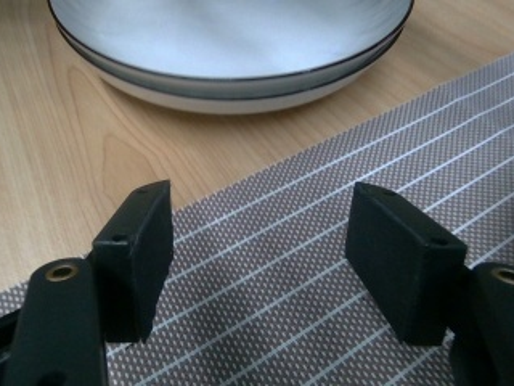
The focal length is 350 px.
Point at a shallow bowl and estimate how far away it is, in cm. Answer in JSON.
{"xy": [232, 49], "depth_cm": 18.2}
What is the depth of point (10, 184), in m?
0.15
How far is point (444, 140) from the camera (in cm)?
16.4
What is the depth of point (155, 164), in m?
0.15
